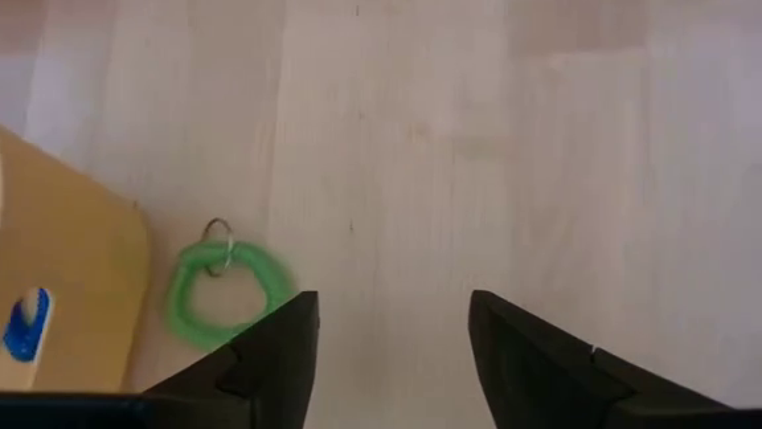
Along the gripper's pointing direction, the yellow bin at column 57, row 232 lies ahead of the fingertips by 3.3 centimeters.
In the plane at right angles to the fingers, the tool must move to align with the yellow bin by 10.3 centimeters to the left and 1.0 centimeters up.
